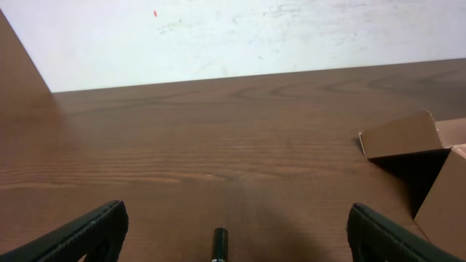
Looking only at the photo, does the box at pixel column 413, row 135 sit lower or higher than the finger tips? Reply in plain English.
The box at pixel column 413, row 135 is higher in the photo.
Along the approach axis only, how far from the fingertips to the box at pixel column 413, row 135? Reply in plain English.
Along where the gripper points, the separation between its tips and the box at pixel column 413, row 135 is 13.5 cm.
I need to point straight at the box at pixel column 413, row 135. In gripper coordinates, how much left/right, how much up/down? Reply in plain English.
The in-plane displacement from the gripper axis to the box at pixel column 413, row 135 amounts to 17.5 cm to the right and 3.2 cm down.
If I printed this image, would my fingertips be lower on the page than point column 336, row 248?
No.
